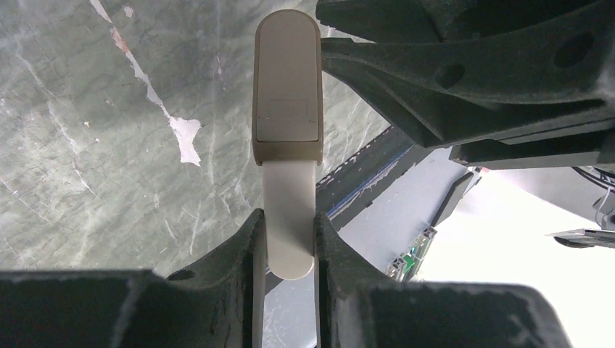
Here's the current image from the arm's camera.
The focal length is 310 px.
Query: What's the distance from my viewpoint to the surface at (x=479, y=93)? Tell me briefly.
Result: Around 8.8 centimetres.
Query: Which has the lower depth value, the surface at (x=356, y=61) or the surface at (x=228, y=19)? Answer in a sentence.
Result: The nearer one is the surface at (x=356, y=61).
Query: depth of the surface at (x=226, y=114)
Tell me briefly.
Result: Roughly 18.8 centimetres.
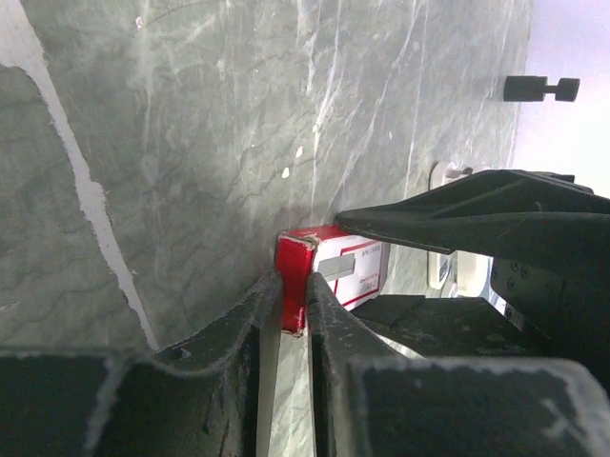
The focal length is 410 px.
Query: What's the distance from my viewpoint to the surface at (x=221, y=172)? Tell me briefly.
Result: Around 12.6 centimetres.
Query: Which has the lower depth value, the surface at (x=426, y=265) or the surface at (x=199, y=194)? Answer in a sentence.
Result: The nearer one is the surface at (x=199, y=194).
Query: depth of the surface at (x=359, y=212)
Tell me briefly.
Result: Roughly 18.2 centimetres.
